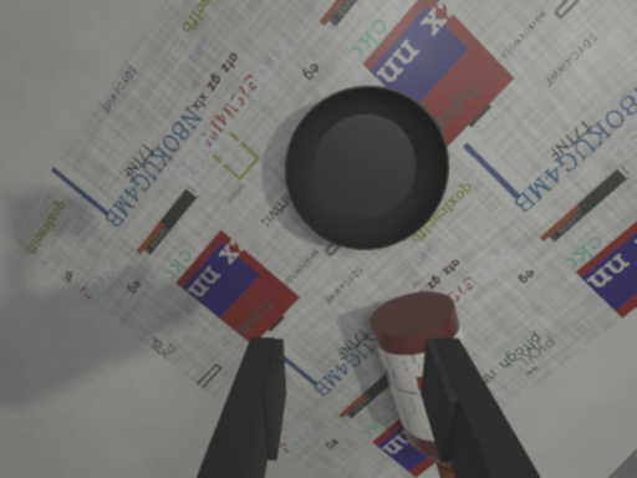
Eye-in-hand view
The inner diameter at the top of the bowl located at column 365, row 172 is 102 millimeters.
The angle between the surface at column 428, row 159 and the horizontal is 46 deg.
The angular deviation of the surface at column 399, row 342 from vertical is 64 deg.
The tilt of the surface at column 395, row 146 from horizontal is 0 deg.
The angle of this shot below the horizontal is 74 deg.
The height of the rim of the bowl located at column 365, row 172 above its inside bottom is 26 millimeters.
